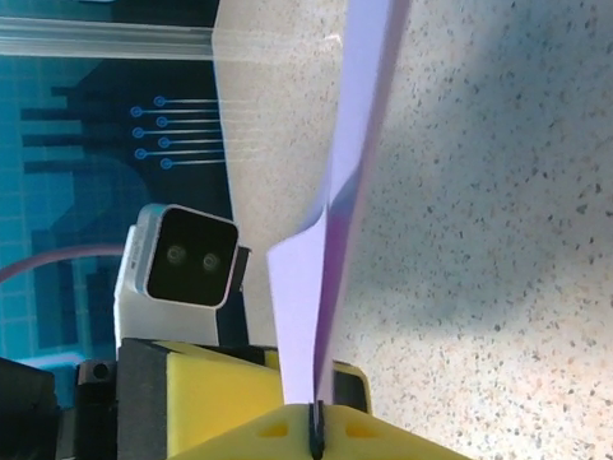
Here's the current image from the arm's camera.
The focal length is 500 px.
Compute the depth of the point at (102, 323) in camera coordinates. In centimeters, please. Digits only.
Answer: 74.6
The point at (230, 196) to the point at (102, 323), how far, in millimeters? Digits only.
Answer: 283
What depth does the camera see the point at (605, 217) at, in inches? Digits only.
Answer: 6.7
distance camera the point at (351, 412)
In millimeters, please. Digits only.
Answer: 84
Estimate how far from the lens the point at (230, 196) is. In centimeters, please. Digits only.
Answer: 84.9
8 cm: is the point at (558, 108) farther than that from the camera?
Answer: yes
